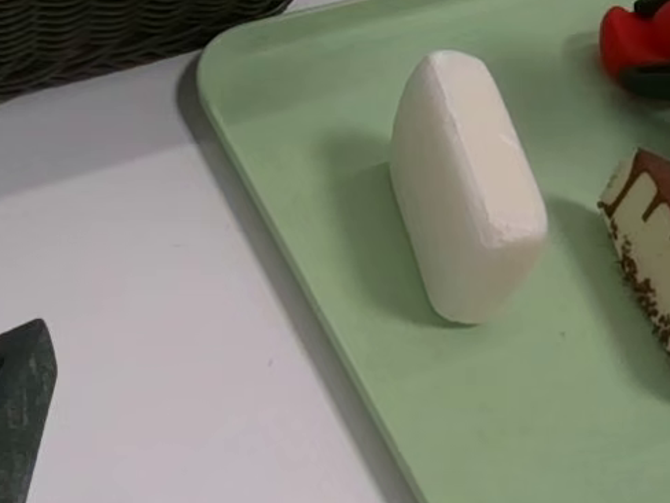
measured depth of the green tray at pixel 570,469 (mm):
313
max dimension of the white soap bar at pixel 460,171 (mm):
91
